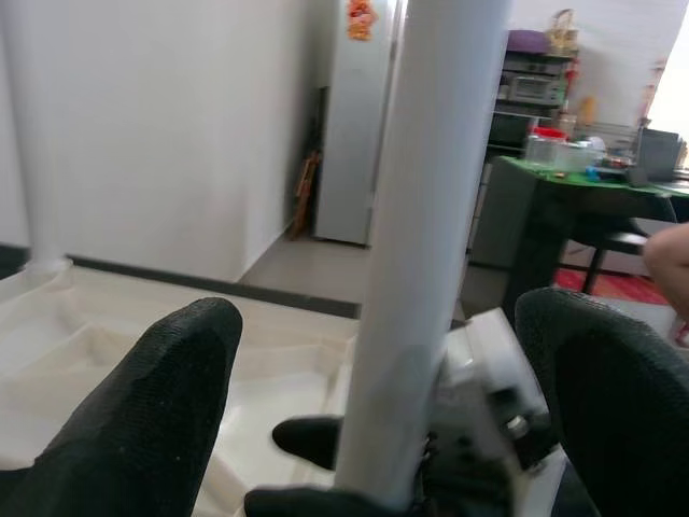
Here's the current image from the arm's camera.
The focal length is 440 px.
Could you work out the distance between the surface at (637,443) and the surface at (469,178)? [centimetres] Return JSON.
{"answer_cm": 10.1}
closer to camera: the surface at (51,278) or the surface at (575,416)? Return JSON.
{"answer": "surface at (575,416)"}
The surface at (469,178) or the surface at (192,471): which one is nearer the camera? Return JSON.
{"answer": "surface at (192,471)"}
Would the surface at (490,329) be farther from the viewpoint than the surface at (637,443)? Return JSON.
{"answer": true}
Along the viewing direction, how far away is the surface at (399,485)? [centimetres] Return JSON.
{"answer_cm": 18.2}
